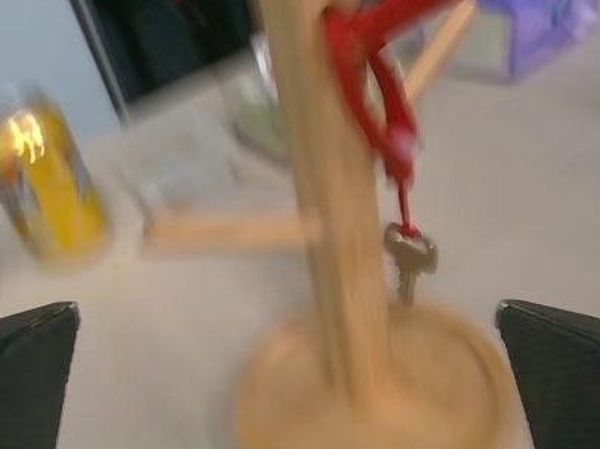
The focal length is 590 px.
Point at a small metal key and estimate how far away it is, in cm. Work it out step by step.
Location: (410, 259)
Edge pixels: (394, 265), (438, 252)
Span in pixels = √((438 - 394)² + (265 - 252)²) = 46 px
Real span ≈ 1.7 cm
Depth = focal length · real span / span in pixels = 590 · 1.7 / 46 = 21.8 cm
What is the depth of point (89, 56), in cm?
75.8
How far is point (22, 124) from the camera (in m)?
0.385
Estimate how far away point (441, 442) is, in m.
0.246
